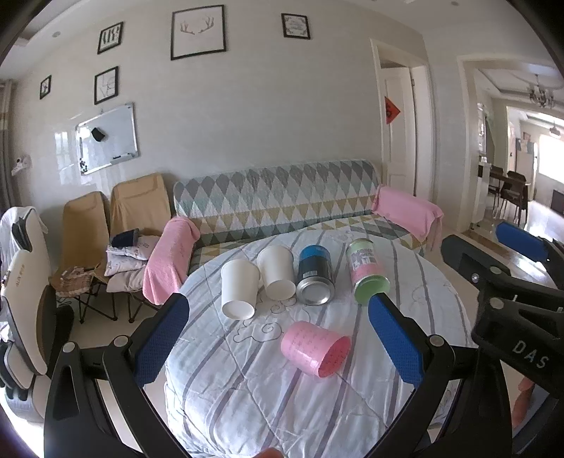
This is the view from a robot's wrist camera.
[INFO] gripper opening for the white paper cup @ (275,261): 57 millimetres
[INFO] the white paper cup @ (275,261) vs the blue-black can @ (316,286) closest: the blue-black can
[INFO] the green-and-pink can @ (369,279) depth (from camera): 309 millimetres
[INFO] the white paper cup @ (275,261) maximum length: 100 millimetres
